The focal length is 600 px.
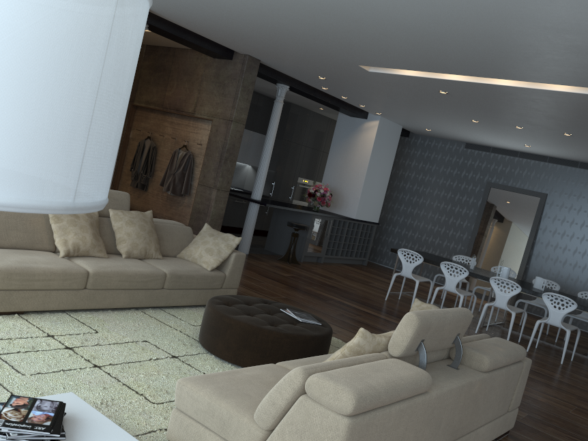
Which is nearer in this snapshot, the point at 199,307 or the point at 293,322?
the point at 293,322

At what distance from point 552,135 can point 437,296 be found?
3385mm

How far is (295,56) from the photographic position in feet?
26.0

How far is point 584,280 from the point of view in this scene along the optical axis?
10.9 m

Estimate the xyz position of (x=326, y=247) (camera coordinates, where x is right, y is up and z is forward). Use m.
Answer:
(0.61, -0.50, 11.39)

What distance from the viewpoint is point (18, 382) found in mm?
3360

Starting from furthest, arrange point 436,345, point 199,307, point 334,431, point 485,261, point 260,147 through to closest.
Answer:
point 260,147 → point 485,261 → point 199,307 → point 436,345 → point 334,431

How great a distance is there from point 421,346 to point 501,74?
393 cm

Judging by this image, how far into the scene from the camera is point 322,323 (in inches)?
197

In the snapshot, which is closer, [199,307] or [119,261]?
[119,261]

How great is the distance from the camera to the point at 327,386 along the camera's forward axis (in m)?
2.51

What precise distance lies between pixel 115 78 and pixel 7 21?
202 mm

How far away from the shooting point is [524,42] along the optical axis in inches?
194

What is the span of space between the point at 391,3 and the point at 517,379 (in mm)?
3013

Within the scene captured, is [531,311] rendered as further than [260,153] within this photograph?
No

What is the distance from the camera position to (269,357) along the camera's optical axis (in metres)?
4.42

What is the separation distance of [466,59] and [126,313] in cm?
399

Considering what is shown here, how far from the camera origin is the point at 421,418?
300 cm

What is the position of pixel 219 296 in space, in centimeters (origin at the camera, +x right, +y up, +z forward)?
(-62, -63, 507)

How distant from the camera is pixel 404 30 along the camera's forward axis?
5.45 metres

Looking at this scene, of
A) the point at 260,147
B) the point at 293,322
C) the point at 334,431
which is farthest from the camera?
the point at 260,147

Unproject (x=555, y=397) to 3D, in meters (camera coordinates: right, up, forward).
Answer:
(2.55, -1.72, 5.83)

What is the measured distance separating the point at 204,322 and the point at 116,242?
4.45 feet
